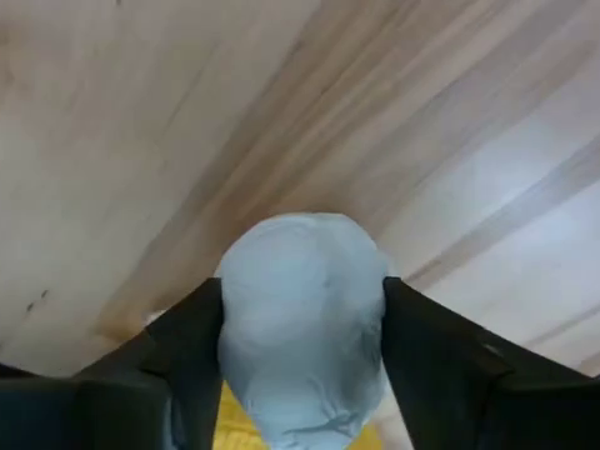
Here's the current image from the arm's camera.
Operator: Q: distance between the surface at (0,75) and the surface at (194,195)?
Robot: About 4.9cm, straight-line.
Operator: distance from the surface at (131,396) to the garlic at (298,344)?
Robot: About 4.5cm.
Operator: Compare the surface at (300,420) with the surface at (425,126): which one is closer to the camera?
Robot: Going with the surface at (300,420).
Operator: Measure how far the surface at (158,358) and the surface at (425,126) are from each other.
Robot: 8.6cm or so.
